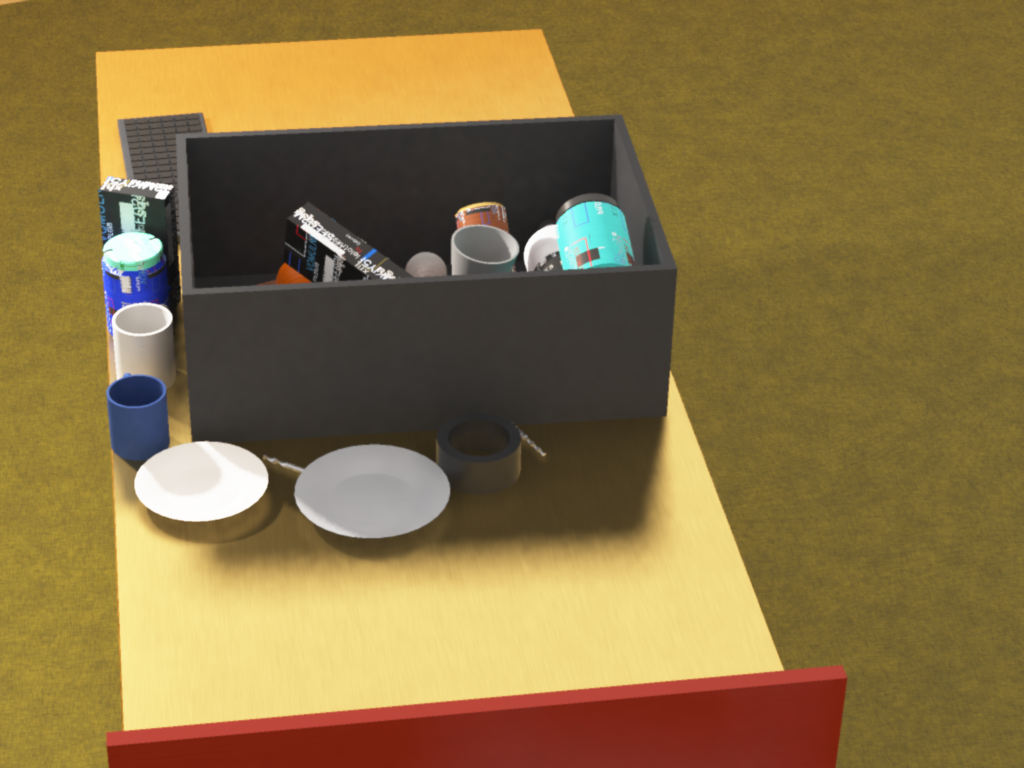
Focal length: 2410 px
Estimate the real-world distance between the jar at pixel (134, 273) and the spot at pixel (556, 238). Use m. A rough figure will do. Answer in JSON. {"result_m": 0.6}
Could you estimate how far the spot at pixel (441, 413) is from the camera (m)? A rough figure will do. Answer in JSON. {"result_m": 3.0}
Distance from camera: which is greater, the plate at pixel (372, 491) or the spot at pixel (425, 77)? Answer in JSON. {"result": "spot at pixel (425, 77)"}
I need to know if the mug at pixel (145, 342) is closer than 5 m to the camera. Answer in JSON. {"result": true}
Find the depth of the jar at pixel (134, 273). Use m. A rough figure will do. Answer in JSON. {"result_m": 3.1}
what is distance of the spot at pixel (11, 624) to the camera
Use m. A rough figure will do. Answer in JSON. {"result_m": 4.1}
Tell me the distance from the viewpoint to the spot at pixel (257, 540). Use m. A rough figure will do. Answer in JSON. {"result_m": 2.8}
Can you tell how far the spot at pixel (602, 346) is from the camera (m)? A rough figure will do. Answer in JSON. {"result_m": 3.0}
